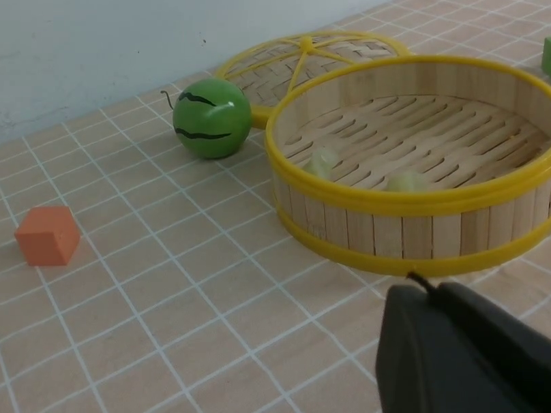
If the gripper fingers can only open to 30 millimetres, is the orange cube at [46, 234] too wide to fit between them? Yes or no? Answer: Yes
Should the orange cube at [46, 234] be slid right or left to be centred horizontally, assuming the camera doesn't move? Answer: right
